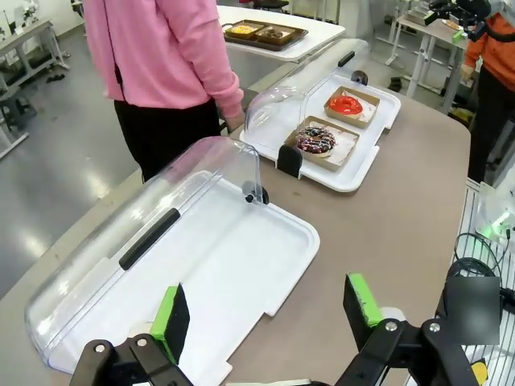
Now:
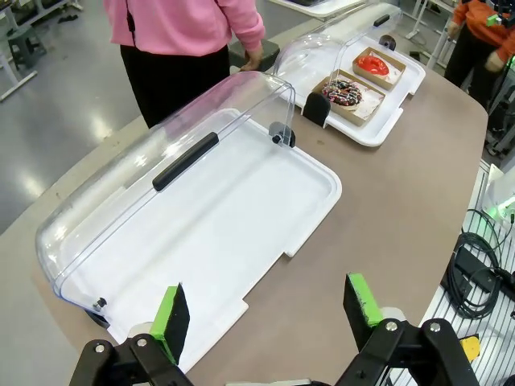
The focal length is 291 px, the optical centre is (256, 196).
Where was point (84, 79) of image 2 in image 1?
[75, 139]
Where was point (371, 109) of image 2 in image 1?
[346, 153]
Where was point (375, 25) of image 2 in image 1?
[339, 65]
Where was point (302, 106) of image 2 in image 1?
[275, 159]
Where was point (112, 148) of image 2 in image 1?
[106, 208]
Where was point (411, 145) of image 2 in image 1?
[391, 182]
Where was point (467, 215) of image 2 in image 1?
[461, 240]
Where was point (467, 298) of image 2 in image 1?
[467, 324]
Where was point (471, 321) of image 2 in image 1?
[475, 346]
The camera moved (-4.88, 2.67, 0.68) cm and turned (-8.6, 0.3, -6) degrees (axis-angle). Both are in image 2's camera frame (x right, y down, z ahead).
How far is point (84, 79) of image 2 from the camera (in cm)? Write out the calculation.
Same point in image 1: (75, 139)
Lens distortion: too large to triangulate
Depth ≈ 208.6 cm
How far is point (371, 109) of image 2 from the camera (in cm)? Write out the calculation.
Same point in image 1: (346, 153)
Lens distortion: too large to triangulate
Depth ≈ 63.6 cm
